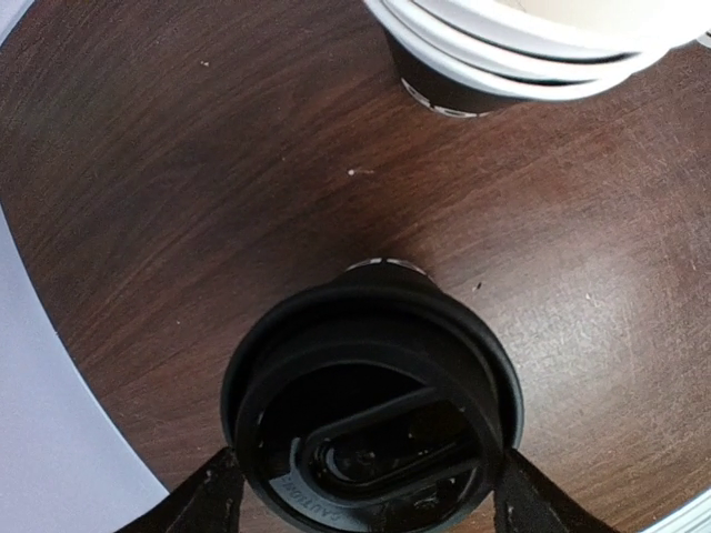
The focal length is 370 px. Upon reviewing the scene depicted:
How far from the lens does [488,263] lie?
0.195 m

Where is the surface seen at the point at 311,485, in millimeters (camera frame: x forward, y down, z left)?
(90, 57, 15)

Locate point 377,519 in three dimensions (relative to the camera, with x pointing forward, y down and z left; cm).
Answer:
(9.6, 7.2, -0.4)

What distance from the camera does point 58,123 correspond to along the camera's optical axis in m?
0.195

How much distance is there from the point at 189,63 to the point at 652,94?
0.277m

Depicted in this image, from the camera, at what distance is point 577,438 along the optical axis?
21.8 cm

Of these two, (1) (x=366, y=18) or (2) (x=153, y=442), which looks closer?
(1) (x=366, y=18)

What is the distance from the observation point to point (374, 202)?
193 millimetres

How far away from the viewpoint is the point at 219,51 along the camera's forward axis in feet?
0.582

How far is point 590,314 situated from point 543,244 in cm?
5.5

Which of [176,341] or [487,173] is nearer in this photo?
[487,173]

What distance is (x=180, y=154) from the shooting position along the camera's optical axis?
19.5 centimetres

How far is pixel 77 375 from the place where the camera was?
250mm

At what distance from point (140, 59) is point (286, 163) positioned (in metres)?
0.128

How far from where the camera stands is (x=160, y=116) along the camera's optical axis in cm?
18.9

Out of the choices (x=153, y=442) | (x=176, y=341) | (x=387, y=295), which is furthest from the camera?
(x=153, y=442)

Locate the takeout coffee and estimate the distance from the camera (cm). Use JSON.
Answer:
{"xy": [372, 389], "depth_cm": 8.8}
